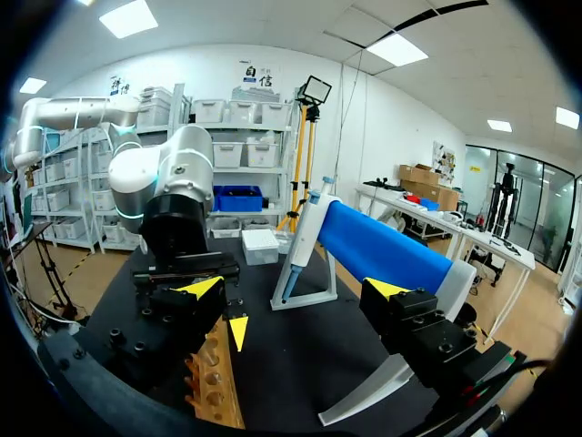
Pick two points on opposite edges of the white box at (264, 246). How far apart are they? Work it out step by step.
True span ≈ 10.6 cm
Opposite edges: (243, 248), (277, 245)
Span in the image = √((277 - 243)² + (248 - 245)²) = 34 px
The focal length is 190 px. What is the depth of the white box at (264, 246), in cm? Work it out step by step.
Depth = focal length × true span / span in the image = 190 × 10.6 / 34 = 59.2 cm
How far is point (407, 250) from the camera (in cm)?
15.0
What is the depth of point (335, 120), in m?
2.403
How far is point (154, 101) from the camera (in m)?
1.233
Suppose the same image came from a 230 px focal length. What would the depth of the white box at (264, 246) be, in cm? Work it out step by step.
Depth = focal length × true span / span in the image = 230 × 10.6 / 34 = 71.7 cm
